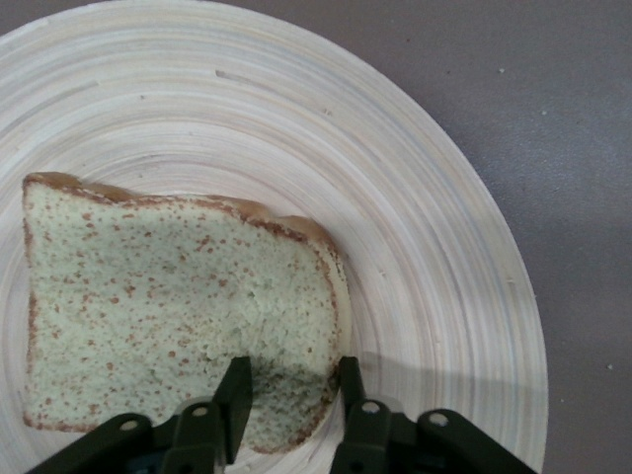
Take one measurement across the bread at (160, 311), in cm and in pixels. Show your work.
Actual span ≈ 13.1 cm
Endpoints: (30, 298), (349, 332)
Span in the image = sqrt((349 - 30)^2 + (332 - 298)^2) = 321 px
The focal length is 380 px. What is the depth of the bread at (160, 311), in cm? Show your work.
Depth = focal length * actual span / span in the image = 380 * 13.1 / 321 = 15.5 cm
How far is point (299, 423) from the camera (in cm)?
15.4
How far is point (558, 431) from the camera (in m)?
0.171
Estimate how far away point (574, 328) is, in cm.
16.6
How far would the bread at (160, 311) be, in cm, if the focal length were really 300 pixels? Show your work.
Depth = focal length * actual span / span in the image = 300 * 13.1 / 321 = 12.2 cm
